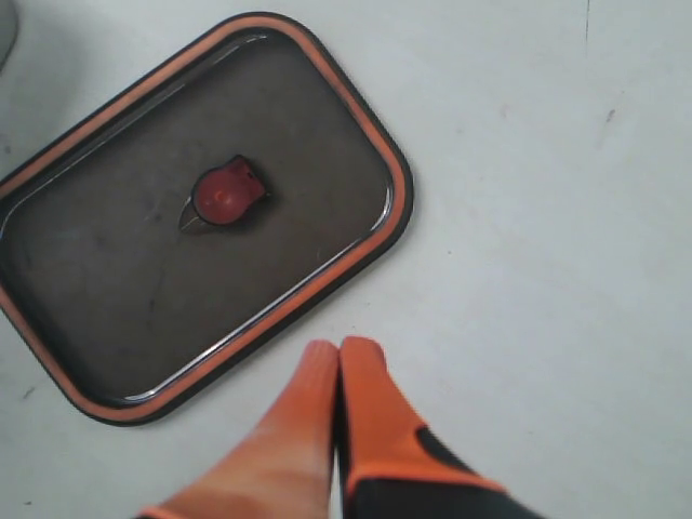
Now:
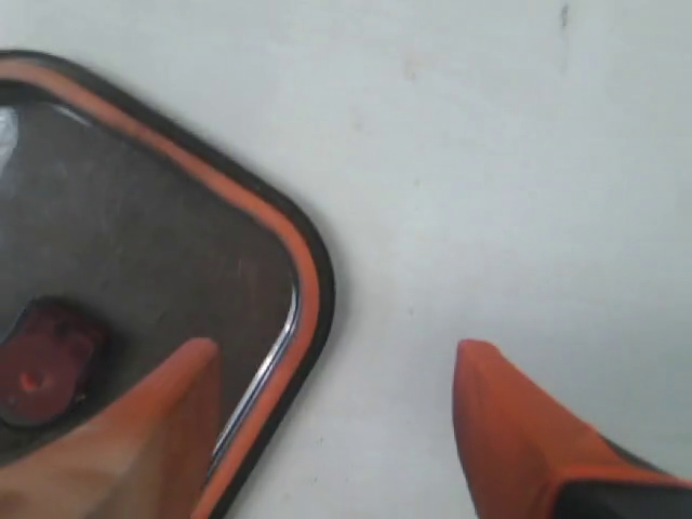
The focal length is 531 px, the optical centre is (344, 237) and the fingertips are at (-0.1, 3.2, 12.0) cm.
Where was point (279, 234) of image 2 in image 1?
[391, 168]
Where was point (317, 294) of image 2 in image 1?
[400, 213]
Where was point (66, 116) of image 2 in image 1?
[303, 62]
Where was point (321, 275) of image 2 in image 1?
[406, 203]
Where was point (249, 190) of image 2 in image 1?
[382, 138]
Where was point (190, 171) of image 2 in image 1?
[356, 116]
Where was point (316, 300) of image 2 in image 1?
[398, 216]
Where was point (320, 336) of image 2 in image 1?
[391, 240]
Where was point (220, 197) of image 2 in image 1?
[366, 135]
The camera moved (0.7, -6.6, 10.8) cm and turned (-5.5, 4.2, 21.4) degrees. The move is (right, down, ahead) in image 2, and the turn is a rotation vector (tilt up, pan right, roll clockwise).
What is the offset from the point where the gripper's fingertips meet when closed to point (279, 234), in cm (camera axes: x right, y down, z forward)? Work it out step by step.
Same point in image 1: (391, 168)
Lens distortion: small
With the camera's turn undone = (391, 168) rotated by (5.5, -4.2, -21.4) degrees = (315, 111)
Disparity in y = 111 - 234 = -123 px
Pixels from centre = 111 - 237 = -126 px
Depth = (focal length * move down - pixels from centre * move ahead) / disparity = (531 * (-6.6) - (-126) * 10.8) / (-123) = (-3504.6 - (-1360.8)) / (-123) = -2143.8 / (-123) = 17.4 cm
Right of the camera = (x - centre x) * depth / focal length = (279 - 344) * 17.4 / 531 = -2.1 cm
Down from the camera = (y - centre y) * depth / focal length = (234 - 237) * 17.4 / 531 = -0.1 cm
From the fingertips = (right, down, depth) - fingertips = (-2.1, -0.1, 17.4) - (-0.1, 3.2, 12.0) = (-2.0, -3.3, 5.4) cm
Would closing now pinch that exact spot? no
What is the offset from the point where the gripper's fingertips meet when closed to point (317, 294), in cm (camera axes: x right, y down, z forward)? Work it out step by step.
Same point in image 1: (400, 213)
Lens distortion: small
With the camera's turn undone = (400, 213) rotated by (5.5, -4.2, -21.4) degrees = (340, 151)
Disparity in y = 151 - 294 = -143 px
Pixels from centre = 151 - 237 = -86 px
Depth = (focal length * move down - pixels from centre * move ahead) / disparity = (531 * (-6.6) - (-86) * 10.8) / (-143) = (-3504.6 - (-928.8)) / (-143) = -2575.8 / (-143) = 18.0 cm
Right of the camera = (x - centre x) * depth / focal length = (317 - 344) * 18.0 / 531 = -0.9 cm
Down from the camera = (y - centre y) * depth / focal length = (294 - 237) * 18.0 / 531 = 1.9 cm
From the fingertips = (right, down, depth) - fingertips = (-0.9, 1.9, 18.0) - (-0.1, 3.2, 12.0) = (-0.8, -1.3, 6.0) cm
Would closing now pinch that exact spot? no
